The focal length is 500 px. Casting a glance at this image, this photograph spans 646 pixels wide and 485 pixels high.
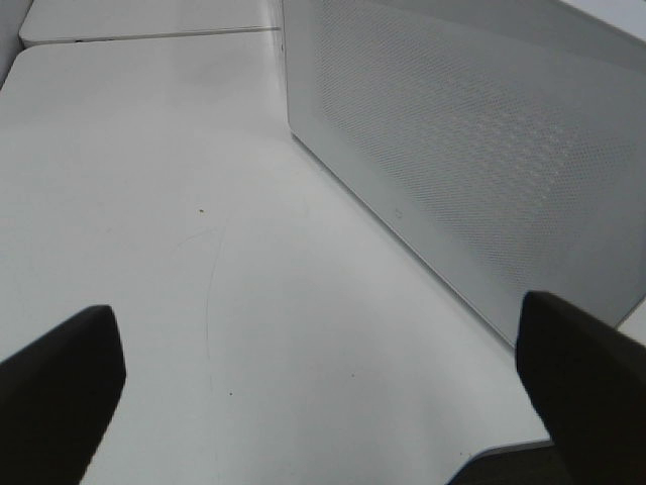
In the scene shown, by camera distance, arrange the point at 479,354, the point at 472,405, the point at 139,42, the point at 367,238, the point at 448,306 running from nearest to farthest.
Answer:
the point at 472,405
the point at 479,354
the point at 448,306
the point at 367,238
the point at 139,42

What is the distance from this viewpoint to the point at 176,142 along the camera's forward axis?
1.780ft

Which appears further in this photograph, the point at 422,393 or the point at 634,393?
the point at 422,393

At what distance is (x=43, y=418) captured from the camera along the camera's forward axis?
0.090 meters

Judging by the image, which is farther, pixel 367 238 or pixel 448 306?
pixel 367 238

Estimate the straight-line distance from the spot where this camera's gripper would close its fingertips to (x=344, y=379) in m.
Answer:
0.260

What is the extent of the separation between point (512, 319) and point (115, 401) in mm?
309

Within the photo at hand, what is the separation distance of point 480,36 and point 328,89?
0.587 ft

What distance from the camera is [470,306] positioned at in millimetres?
405

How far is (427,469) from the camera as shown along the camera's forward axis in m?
0.327

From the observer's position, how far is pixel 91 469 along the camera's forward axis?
1.075ft

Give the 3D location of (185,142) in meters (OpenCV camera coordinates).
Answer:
(-0.148, -0.084, 0.542)

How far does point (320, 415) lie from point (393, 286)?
0.404ft

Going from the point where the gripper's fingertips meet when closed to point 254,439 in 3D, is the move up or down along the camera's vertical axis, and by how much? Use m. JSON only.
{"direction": "down", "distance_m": 0.116}

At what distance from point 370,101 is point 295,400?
0.757ft

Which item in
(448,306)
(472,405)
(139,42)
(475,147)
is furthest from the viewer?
(139,42)

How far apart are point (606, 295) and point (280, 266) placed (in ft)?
0.814

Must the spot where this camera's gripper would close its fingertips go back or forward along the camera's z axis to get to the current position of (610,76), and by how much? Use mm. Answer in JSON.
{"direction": "forward", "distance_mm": 105}

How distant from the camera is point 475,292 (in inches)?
15.35

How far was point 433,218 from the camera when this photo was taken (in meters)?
0.389

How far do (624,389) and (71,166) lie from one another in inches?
21.21

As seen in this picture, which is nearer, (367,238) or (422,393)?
(422,393)

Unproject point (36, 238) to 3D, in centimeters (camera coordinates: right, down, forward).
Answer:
(-25.7, 1.7, 45.6)

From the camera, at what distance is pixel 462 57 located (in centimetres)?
29.3

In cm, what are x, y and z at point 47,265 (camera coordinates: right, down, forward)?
(-23.7, 3.9, 43.6)

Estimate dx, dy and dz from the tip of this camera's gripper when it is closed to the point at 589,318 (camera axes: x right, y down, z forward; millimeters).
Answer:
(56, -11, -17)

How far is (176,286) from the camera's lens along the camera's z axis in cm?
42.0
